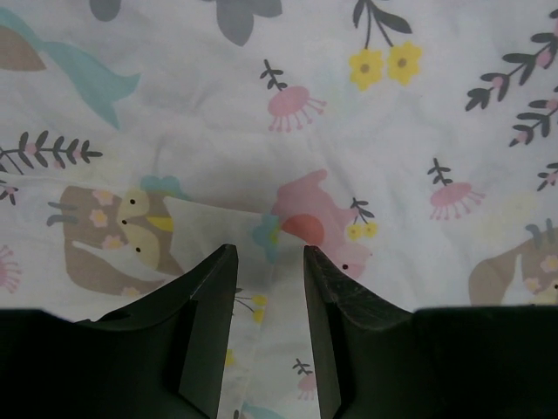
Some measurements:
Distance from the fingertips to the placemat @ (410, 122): 8.0 cm.
